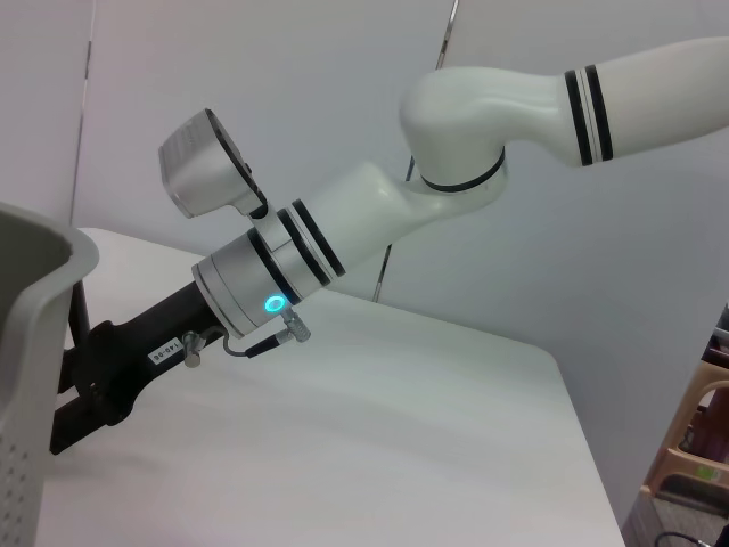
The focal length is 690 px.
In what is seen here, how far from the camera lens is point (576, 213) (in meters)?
0.779

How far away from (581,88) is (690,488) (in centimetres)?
186.1

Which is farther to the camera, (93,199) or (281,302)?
(93,199)

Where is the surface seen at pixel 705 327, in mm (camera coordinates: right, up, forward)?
(398, -57, 802)

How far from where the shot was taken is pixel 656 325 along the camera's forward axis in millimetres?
806

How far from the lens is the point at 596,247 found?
2.583ft

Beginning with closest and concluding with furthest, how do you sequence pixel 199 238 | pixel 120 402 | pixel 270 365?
pixel 120 402
pixel 270 365
pixel 199 238

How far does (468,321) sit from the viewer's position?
2.711ft

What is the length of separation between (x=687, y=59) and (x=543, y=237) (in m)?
0.429

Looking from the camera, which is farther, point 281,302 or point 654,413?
point 654,413

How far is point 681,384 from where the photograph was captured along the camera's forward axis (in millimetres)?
826

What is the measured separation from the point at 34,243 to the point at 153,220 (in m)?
0.561

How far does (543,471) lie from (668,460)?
1.520 metres

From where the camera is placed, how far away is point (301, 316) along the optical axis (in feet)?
2.383

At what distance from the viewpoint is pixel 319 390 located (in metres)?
0.592

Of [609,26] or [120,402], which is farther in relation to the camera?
[609,26]

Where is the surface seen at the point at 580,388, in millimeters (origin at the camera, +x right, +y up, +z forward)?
(268, -132, 838)

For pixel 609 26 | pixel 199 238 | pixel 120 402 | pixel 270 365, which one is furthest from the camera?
pixel 199 238

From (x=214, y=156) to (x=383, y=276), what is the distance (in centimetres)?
46.5

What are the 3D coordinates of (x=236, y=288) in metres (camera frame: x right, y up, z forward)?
(-0.073, -0.007, 0.419)

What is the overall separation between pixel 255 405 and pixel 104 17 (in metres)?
0.486

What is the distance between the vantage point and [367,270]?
32.34 inches

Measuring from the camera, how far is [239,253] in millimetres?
424
